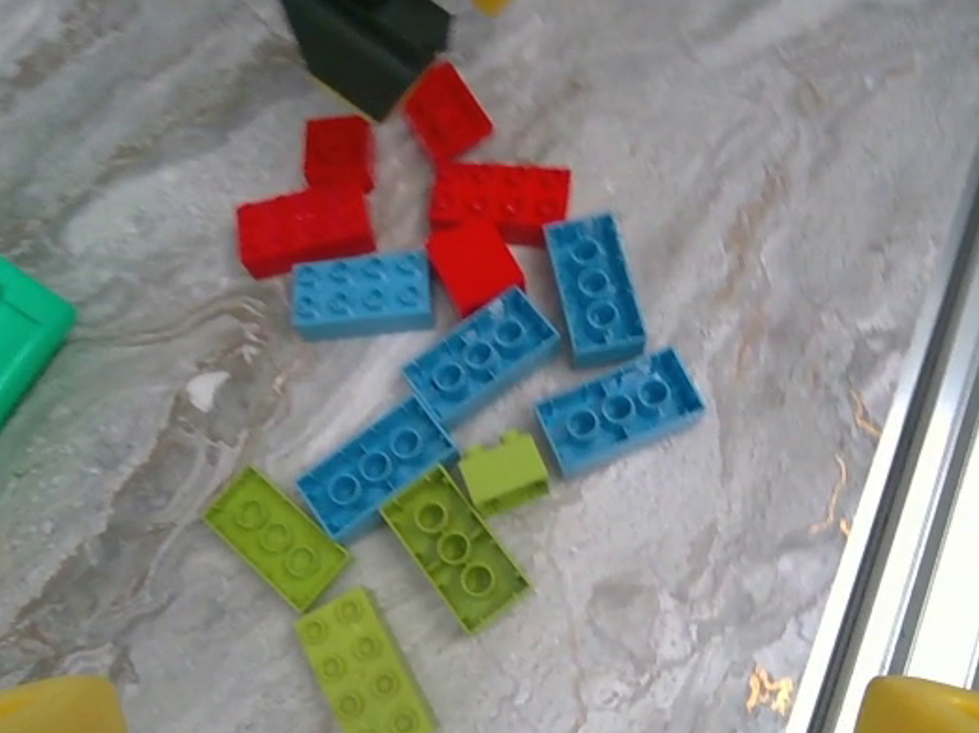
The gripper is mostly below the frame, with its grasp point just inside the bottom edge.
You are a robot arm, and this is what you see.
Measure how far the aluminium rail is from the gripper's fingertips. (Unit: metres) Round it.
0.29
Which way is the lime brick, left or right of the gripper jaws?
left
find the forward offset of the lime brick from the fingertips along the gripper's axis
(Unit: metres) Round it.
0.15
